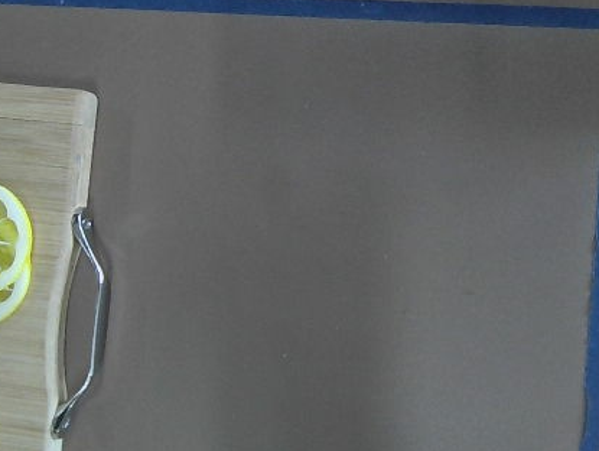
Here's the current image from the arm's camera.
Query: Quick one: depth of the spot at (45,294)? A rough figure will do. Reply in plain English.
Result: The camera is separated from the spot at (45,294) by 14 inches.
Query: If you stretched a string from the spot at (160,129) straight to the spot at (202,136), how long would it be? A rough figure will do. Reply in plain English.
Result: The segment joining the spot at (160,129) and the spot at (202,136) has a length of 1 inch.
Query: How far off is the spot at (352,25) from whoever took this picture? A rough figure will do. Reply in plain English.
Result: The distance from the camera to the spot at (352,25) is 13 inches.
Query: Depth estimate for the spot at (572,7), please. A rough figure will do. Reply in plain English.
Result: Seen from the camera, the spot at (572,7) lies at a depth of 13 inches.
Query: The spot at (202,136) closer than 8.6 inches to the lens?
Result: no
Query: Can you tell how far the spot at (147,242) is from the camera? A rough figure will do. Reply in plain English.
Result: The picture puts the spot at (147,242) at a depth of 14 inches.
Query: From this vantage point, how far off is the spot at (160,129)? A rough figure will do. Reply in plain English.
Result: The camera sees the spot at (160,129) at a depth of 14 inches.
